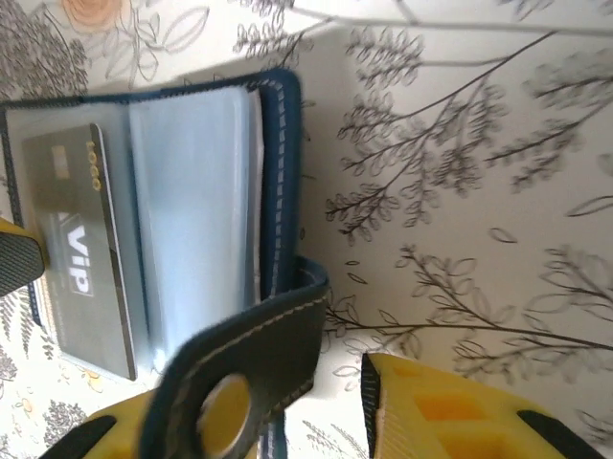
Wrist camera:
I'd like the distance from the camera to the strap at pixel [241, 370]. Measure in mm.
Approx. 68mm.
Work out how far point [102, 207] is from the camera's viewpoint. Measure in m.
Approx. 0.119m.
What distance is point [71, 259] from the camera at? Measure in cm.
Approx. 13.6cm.
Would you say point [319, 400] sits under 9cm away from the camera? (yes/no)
No.
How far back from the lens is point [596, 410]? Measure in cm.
Approx. 8.2cm.
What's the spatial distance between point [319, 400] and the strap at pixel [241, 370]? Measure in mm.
Approx. 57mm.
